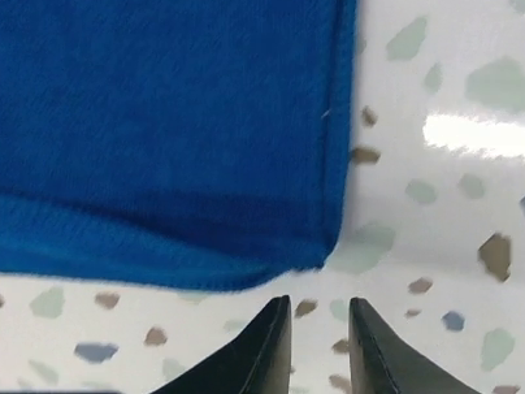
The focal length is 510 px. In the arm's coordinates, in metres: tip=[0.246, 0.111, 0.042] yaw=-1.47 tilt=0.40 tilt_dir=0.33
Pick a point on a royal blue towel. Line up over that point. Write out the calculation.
Royal blue towel: pixel (124, 98)
Where the gripper would land: (327, 261)
Gap right in the image ≈ -0.061 m
Gap up in the image ≈ 0.054 m
Image right, in the arm's axes = (cos(yaw), sin(yaw)) = (cos(-1.47), sin(-1.47)) = (0.101, -0.995)
Image up, in the arm's axes = (-sin(yaw), cos(yaw)) = (0.995, 0.101)
Move = gap right × image right + gap up × image up = -0.061 × (0.101, -0.995) + 0.054 × (0.995, 0.101) = (0.048, 0.066) m
New position = tip + move = (0.246, 0.111) + (0.048, 0.066) = (0.294, 0.177) m
Distance to move = √(0.048² + 0.066²) = 0.082 m
Lined up before moving (within 0.02 m)? 0.082 ≥ 0.02, so no
